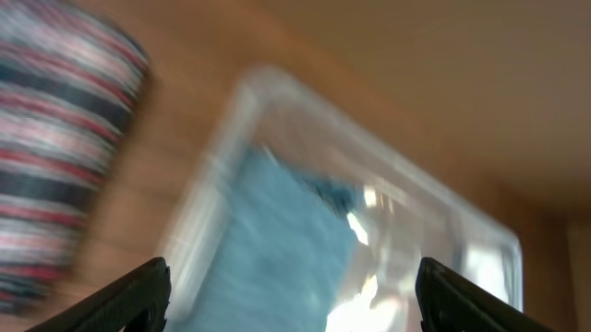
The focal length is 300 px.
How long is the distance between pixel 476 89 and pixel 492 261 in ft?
0.955

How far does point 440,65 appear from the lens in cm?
42.3

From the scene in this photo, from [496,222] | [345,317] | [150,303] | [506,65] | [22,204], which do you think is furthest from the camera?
[496,222]

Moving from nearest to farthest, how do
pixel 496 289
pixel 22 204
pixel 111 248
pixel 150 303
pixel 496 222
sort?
1. pixel 150 303
2. pixel 22 204
3. pixel 111 248
4. pixel 496 289
5. pixel 496 222

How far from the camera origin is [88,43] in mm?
250

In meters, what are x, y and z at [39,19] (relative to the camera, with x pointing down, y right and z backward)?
(-0.116, -0.202, -0.234)

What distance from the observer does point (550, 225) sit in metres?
0.740

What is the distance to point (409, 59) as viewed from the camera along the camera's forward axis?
426 mm

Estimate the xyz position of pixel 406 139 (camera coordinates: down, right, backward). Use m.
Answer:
(-0.047, 0.191, -0.517)

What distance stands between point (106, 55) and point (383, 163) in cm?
38.2

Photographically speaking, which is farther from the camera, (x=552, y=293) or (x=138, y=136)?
(x=552, y=293)

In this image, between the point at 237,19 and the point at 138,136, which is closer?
the point at 138,136

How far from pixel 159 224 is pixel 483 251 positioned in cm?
51.2

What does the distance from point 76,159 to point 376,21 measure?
1.184 feet

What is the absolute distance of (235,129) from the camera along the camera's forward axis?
35.2 centimetres

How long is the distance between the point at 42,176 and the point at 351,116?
1.225 feet

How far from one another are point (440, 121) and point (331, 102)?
0.738 ft

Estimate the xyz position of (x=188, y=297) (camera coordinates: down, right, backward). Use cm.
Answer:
(11.5, -9.4, -26.1)

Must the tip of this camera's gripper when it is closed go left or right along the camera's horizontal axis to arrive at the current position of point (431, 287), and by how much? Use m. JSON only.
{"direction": "right", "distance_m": 0.040}

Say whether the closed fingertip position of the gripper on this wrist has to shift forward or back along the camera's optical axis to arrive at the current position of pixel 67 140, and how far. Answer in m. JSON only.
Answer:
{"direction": "forward", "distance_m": 0.137}

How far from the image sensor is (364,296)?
390 millimetres

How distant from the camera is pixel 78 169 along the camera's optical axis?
0.785 feet

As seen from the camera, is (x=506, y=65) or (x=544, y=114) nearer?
(x=506, y=65)

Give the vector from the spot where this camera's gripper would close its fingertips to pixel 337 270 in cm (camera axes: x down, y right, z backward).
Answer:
(7.7, 4.5, -22.2)

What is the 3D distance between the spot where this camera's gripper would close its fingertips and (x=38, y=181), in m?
0.225

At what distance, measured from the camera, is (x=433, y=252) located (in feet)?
1.592

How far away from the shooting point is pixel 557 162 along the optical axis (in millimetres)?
566
